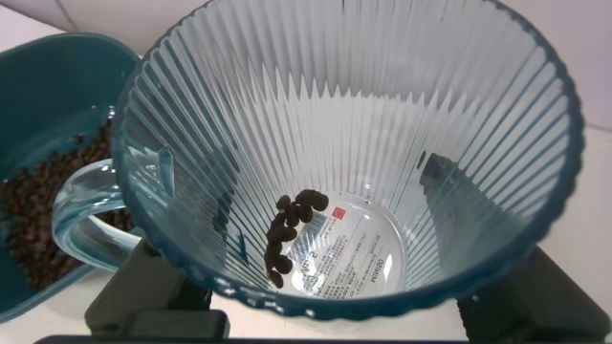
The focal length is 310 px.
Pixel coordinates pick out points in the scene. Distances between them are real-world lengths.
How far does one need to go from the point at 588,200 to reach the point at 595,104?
0.363 feet

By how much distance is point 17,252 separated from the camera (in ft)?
0.870

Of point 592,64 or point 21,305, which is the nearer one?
point 21,305

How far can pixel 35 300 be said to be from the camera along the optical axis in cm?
18.9

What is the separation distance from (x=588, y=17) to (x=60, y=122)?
20.21 inches

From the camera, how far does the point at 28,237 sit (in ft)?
0.890

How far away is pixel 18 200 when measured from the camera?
0.943 feet

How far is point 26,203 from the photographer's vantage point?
0.940ft

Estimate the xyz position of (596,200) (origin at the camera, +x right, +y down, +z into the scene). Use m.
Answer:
(0.333, 0.028, 0.350)

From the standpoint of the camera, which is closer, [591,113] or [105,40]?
[105,40]

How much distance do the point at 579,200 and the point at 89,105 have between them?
1.785 ft

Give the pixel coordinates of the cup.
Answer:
(363, 124)

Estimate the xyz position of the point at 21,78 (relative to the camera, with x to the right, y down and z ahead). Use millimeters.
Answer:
(-251, -86, 274)

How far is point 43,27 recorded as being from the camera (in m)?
0.386

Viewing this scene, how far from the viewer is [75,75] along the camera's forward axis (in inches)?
11.53

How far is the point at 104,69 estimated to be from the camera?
0.959 ft

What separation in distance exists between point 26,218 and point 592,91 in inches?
23.25

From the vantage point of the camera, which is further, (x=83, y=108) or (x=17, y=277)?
(x=83, y=108)
